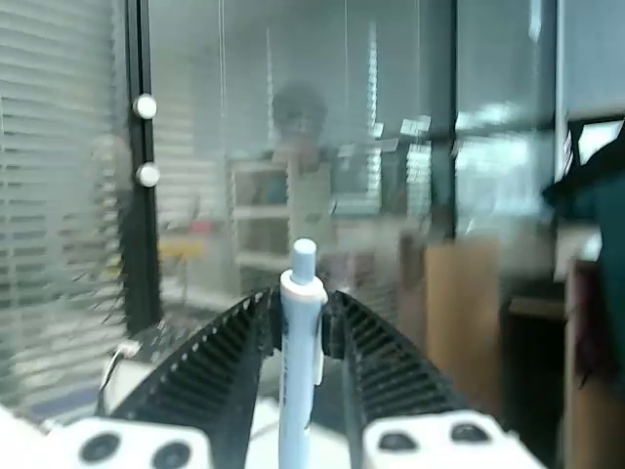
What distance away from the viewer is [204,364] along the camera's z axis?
10.0cm

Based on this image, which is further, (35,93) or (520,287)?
(520,287)

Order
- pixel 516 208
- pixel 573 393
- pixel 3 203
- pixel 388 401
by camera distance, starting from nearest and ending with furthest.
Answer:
pixel 388 401 → pixel 3 203 → pixel 573 393 → pixel 516 208

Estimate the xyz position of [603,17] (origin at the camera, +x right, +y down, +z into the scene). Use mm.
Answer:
(1042, -812, 1633)

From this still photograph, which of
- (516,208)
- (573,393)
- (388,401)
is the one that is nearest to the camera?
(388,401)

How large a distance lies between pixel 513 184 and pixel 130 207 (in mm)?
1393

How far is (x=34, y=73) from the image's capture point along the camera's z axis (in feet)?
2.124

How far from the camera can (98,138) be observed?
711 mm

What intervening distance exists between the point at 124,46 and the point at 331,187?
1.708 feet

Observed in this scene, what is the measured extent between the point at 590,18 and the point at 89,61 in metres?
1.758

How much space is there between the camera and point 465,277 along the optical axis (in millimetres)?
1487

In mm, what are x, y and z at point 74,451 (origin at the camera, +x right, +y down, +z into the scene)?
(-41, 35, 72)

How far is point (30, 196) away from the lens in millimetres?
661

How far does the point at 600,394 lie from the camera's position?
1.172 m

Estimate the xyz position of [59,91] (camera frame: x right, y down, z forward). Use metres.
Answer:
(-0.401, -0.218, 0.670)

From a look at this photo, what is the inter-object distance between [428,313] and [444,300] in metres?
0.094

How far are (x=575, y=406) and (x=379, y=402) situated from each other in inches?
53.59

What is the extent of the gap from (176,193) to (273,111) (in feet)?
0.927

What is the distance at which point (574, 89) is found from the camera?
66.30 inches

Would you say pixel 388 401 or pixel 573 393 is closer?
pixel 388 401

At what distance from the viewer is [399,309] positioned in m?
1.269

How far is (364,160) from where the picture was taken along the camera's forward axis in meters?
1.135

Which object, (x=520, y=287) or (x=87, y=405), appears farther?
(x=520, y=287)
